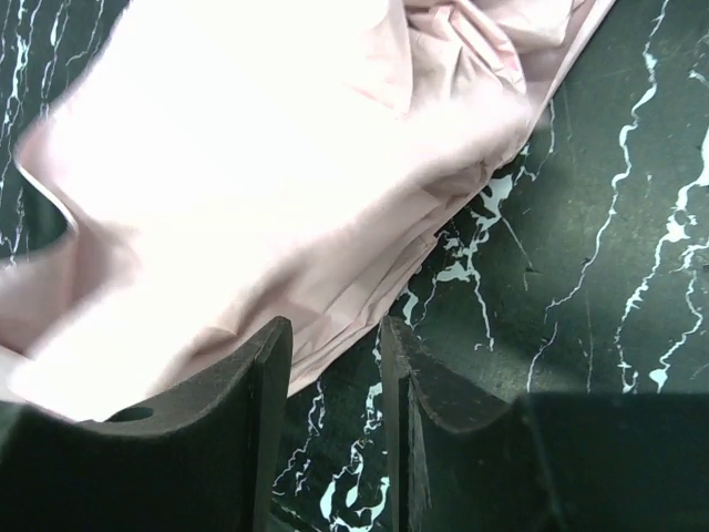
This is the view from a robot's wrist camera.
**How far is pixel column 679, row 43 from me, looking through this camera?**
roughly 22.7 centimeters

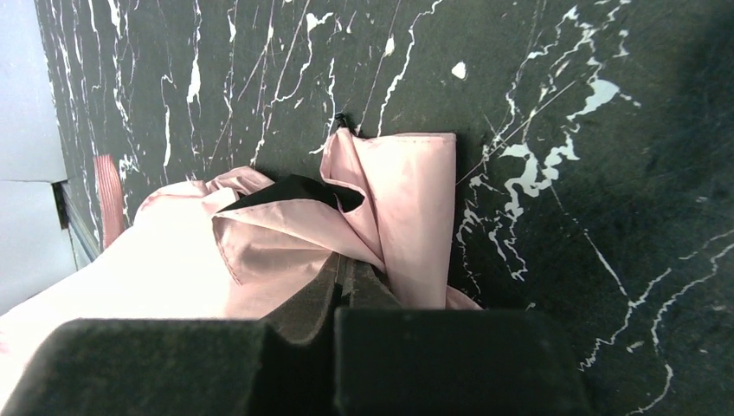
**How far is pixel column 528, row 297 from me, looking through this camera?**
roughly 10.9 centimeters

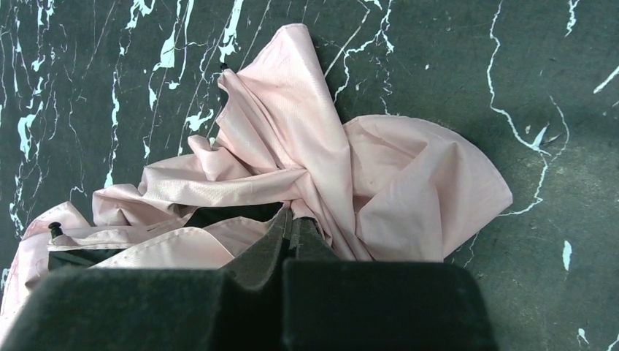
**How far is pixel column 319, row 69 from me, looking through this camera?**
roughly 14.0 centimeters

